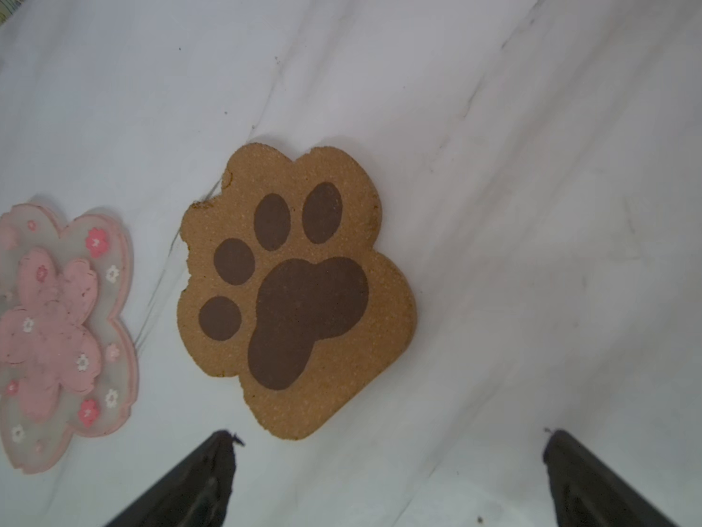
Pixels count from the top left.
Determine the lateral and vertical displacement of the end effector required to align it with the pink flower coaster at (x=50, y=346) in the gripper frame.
Left 203 mm; down 40 mm.
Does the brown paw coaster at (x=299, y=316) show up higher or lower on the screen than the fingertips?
Higher.
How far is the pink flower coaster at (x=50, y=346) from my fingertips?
228 mm.
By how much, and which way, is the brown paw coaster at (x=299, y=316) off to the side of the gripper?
Left 38 mm.
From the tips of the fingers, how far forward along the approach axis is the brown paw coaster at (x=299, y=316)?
58 mm.
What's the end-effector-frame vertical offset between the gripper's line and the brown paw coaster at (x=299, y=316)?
Up 5 mm.
